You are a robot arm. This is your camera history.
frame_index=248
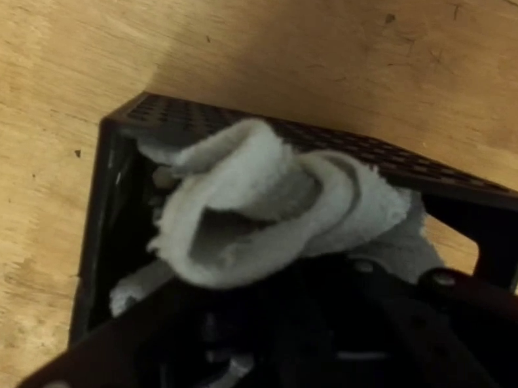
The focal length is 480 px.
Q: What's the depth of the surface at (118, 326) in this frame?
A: approx. 100 millimeters
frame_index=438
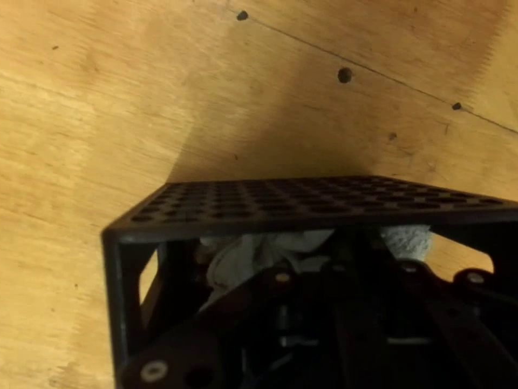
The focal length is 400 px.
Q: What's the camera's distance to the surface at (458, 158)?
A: approx. 258 millimeters
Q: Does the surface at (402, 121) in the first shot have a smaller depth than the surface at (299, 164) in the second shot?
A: no
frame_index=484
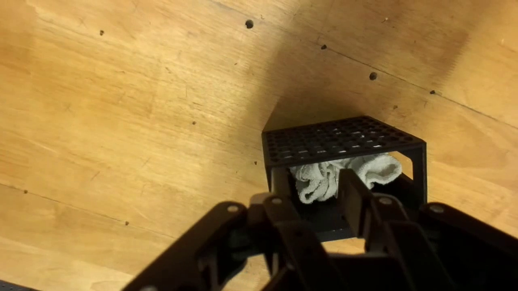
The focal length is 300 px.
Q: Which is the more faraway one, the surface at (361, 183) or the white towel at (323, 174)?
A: the white towel at (323, 174)
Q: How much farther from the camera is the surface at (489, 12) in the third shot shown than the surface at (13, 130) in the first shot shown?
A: 90 millimeters
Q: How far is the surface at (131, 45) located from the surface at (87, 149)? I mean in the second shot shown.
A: approx. 64 millimeters
